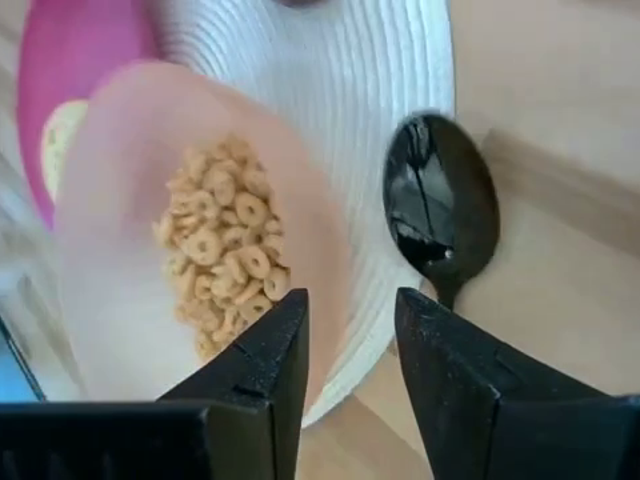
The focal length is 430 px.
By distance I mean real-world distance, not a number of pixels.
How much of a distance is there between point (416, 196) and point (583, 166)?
0.053 meters

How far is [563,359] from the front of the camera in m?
0.146

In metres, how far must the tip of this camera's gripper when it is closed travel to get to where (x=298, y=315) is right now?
0.026

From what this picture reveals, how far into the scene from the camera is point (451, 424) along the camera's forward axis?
76 mm

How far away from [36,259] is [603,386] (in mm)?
466

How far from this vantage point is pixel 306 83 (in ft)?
0.671

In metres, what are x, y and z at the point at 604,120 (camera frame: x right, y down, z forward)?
(0.087, -0.037, 0.133)

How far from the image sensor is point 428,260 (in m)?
0.153

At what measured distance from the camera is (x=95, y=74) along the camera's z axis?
0.310 m

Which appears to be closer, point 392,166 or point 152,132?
point 392,166

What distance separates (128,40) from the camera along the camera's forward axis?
28.0 cm

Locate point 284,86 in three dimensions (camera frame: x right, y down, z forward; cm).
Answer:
(-1.7, -7.4, 21.2)

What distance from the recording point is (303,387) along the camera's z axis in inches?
3.54

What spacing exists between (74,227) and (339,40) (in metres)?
0.163

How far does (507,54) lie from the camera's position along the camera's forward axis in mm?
149

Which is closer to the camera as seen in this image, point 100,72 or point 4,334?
point 100,72

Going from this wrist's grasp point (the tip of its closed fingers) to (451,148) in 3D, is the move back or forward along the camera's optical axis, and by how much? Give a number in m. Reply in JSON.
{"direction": "forward", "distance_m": 0.035}

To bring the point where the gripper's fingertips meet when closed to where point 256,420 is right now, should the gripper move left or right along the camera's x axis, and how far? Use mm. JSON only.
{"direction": "left", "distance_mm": 18}

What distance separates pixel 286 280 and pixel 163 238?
0.250 feet

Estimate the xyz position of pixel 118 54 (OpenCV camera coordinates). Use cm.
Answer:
(-13.4, -12.3, 29.0)

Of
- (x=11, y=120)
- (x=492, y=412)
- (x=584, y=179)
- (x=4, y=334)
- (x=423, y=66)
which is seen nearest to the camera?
(x=492, y=412)

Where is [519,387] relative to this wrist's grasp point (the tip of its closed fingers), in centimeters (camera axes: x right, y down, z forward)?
(1.8, 0.2, -4.7)

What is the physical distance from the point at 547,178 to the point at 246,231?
0.403 feet

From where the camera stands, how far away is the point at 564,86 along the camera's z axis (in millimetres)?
139

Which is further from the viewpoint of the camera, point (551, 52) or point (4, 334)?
point (4, 334)

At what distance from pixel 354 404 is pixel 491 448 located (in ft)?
0.484

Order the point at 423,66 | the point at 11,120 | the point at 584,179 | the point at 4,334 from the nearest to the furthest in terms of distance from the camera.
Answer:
1. the point at 584,179
2. the point at 423,66
3. the point at 11,120
4. the point at 4,334
